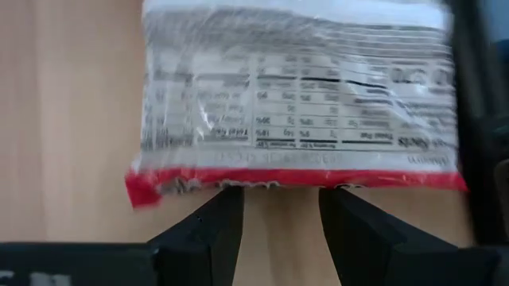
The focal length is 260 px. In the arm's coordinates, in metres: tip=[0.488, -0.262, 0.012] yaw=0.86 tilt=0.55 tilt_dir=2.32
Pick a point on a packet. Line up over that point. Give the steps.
Packet: pixel (298, 112)
Spot straight below the gripper: (280, 190)
Offset right in the image: about 0.004 m
Offset up in the image: about 0.027 m
Image right, in the arm's axes = (cos(yaw), sin(yaw)) = (cos(0.86), sin(0.86)) = (0.652, 0.758)
Image up, in the arm's axes = (-sin(yaw), cos(yaw)) = (-0.758, 0.652)
Move = offset right * image right + offset up * image up = 0.004 * (0.652, 0.758) + 0.027 * (-0.758, 0.652) = (-0.018, 0.021) m
Goal = tip + move = (0.488, -0.262) + (-0.018, 0.021) = (0.470, -0.241) m
Distance to move = sqrt((-0.018)^2 + 0.021^2) = 0.028 m
Lined up before the move (within 0.02 m)? 0.028 >= 0.02, so no
